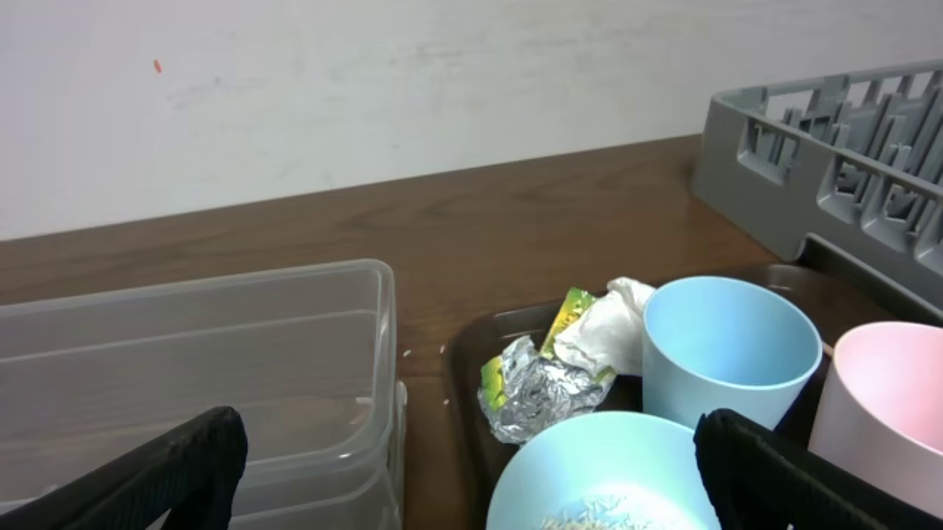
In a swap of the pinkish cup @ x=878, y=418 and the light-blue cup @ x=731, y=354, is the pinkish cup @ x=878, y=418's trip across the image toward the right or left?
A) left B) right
A) left
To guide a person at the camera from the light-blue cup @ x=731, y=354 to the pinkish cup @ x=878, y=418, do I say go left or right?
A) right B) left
A) right
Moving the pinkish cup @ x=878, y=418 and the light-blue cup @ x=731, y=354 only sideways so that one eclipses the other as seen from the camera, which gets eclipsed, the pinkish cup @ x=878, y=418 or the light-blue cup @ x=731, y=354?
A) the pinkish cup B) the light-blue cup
B) the light-blue cup
